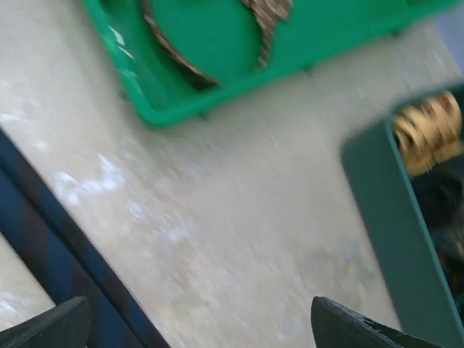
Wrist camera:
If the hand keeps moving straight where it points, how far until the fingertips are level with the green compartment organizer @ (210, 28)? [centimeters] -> I'd say 30.8 centimeters.
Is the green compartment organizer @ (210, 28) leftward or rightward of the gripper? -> Right for the green compartment organizer @ (210, 28).
